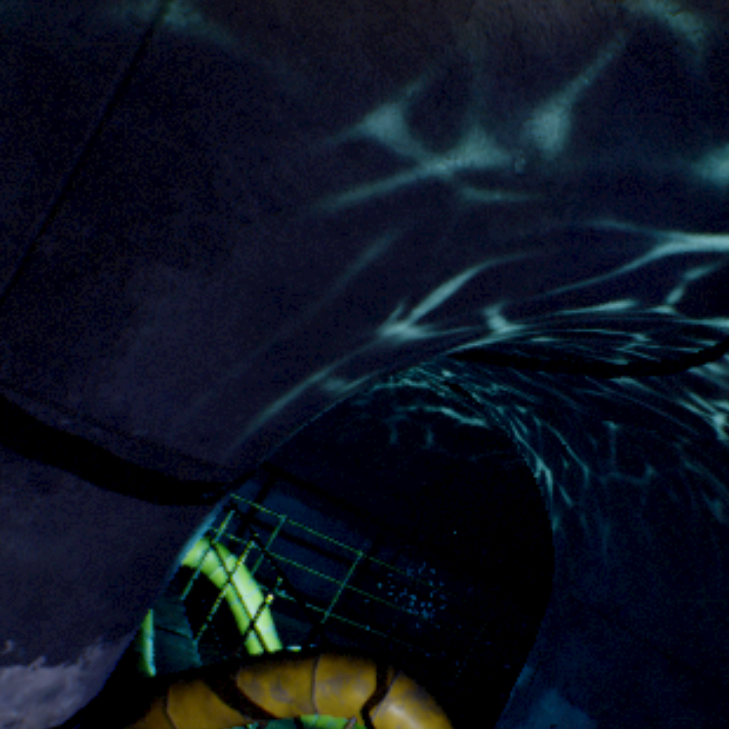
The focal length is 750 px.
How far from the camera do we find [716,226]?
237 cm

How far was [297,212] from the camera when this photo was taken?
2433 mm

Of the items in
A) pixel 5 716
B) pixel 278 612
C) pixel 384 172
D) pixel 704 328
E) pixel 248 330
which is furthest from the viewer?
pixel 278 612

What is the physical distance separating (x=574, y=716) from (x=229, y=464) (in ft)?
18.1

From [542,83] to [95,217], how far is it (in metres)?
1.31

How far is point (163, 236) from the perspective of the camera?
2.44 m

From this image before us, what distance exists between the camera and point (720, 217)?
7.58 feet

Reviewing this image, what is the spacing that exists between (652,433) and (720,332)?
107 inches

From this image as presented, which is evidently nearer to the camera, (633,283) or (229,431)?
(633,283)

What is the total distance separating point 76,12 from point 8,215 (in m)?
0.60

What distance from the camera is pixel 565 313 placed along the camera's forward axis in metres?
3.30

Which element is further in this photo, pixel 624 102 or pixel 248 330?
pixel 248 330

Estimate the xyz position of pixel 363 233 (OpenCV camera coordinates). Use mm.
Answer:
(20, -403, 2528)

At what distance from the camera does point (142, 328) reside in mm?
2604

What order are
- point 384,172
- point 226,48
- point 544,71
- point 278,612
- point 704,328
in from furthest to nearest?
point 278,612
point 704,328
point 384,172
point 226,48
point 544,71

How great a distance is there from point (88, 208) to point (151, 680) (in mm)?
3817

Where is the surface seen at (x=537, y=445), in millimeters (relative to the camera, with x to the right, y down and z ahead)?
(1981, 933, 8271)

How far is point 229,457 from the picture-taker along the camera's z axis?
327cm

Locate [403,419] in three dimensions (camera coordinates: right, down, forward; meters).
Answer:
(0.66, 0.89, 11.55)

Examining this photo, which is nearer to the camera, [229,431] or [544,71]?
[544,71]

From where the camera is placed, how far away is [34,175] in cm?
234

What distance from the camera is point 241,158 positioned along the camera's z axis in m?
2.29

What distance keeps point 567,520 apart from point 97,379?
6459 mm
